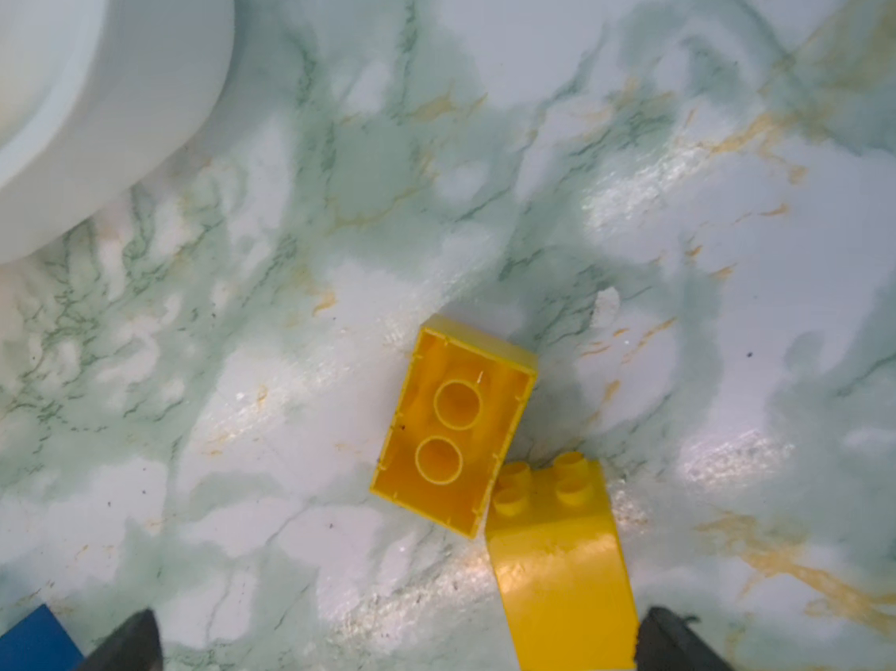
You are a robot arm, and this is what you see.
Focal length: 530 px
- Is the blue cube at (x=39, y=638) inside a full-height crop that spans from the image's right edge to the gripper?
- No
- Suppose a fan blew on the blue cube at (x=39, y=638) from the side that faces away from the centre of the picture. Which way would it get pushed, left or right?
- Right
